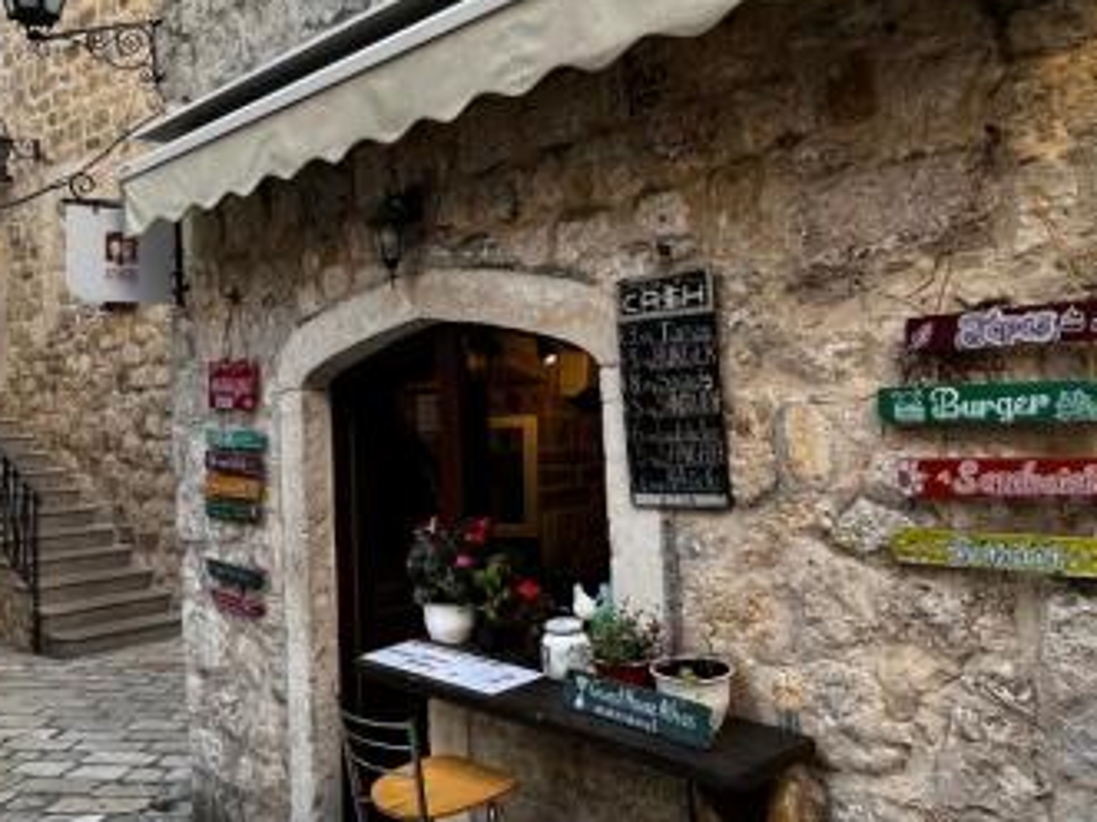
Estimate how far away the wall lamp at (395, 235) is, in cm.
454.7
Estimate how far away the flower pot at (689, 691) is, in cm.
316.9
